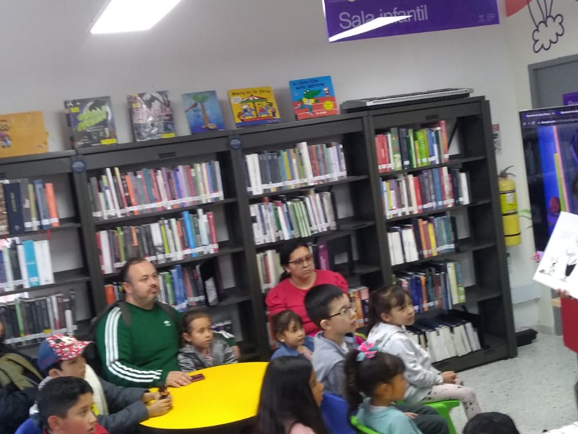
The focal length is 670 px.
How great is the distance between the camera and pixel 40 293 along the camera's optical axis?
439 centimetres

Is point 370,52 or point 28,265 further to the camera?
point 370,52

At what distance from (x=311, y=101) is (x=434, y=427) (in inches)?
103

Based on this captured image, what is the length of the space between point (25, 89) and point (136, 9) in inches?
66.1

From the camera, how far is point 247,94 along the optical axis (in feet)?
15.8

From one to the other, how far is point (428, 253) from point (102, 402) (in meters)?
2.83

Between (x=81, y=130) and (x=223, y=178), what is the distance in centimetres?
102

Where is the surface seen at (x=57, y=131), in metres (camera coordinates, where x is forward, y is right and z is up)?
(4.46, -1.56, 0.57)

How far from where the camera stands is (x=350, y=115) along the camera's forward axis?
4.89m

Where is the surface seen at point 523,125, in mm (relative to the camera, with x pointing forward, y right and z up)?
(2998, 1028, 400)

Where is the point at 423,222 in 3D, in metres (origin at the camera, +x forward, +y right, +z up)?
(5.26, 1.04, -0.04)

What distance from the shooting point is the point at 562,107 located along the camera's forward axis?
268 cm

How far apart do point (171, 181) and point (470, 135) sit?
8.30 ft

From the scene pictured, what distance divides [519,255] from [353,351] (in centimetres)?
330

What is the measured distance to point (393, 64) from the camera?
5476mm

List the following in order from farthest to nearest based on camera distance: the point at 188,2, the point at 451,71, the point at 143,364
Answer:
the point at 451,71 > the point at 188,2 > the point at 143,364

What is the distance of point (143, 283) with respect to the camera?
3.84 metres

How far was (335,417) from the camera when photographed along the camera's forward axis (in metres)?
2.95

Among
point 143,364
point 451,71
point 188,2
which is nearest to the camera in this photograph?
point 143,364

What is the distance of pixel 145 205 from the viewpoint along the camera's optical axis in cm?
439

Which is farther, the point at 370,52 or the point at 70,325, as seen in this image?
the point at 370,52

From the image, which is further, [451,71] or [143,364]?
[451,71]

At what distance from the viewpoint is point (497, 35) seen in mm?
5833
